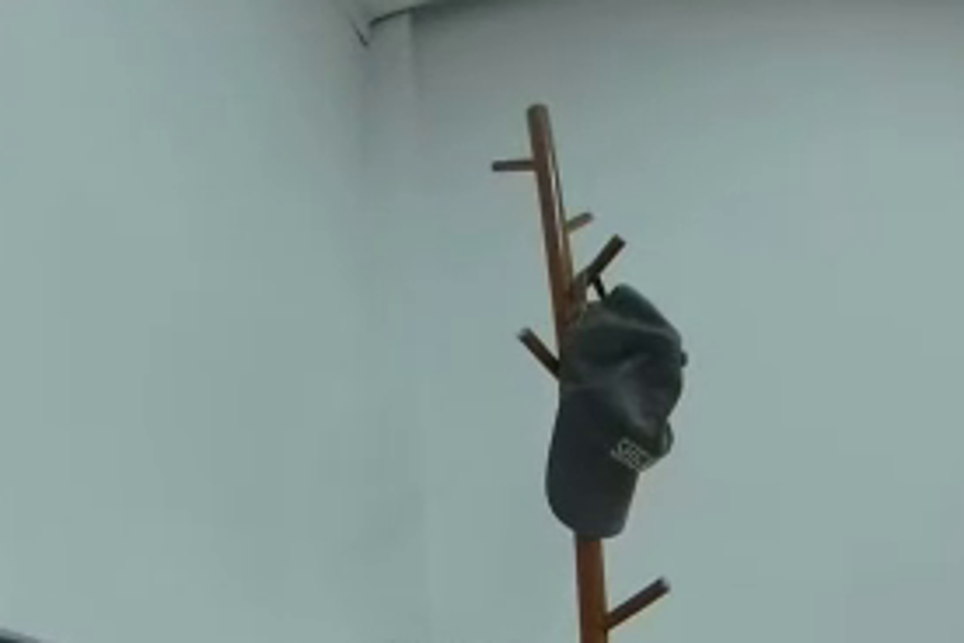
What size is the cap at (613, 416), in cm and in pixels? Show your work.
Real size ≈ 26.6 cm
Endpoints: (593, 537), (634, 293)
Size in the image = √((634 − 593)² + (537 − 293)²) = 247 px
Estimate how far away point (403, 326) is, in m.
1.26
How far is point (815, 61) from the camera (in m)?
1.08
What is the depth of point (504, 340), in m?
1.20
